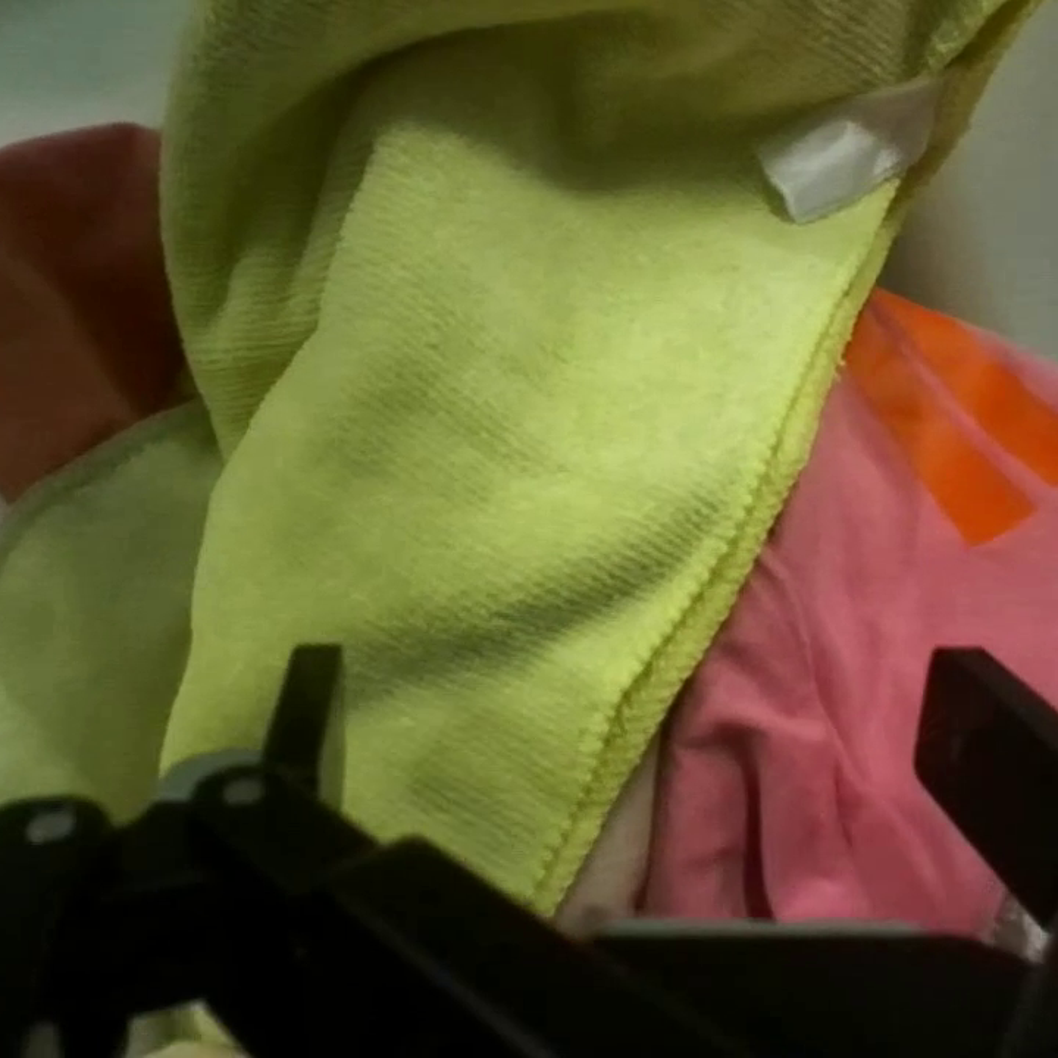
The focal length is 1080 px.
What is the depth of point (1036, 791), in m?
0.130
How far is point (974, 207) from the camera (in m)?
0.227
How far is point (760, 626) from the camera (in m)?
0.180
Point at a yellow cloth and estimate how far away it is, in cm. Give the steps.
Pixel: (517, 318)
Edge pixels: (163, 167), (792, 478)
Apparent span = sqrt((792 - 163)^2 + (478 - 167)^2) = 702 px
Physical span: about 12.2 cm
Distance from the camera = focal length * physical span / apparent span = 1080 * 12.2 / 702 = 18.8 cm
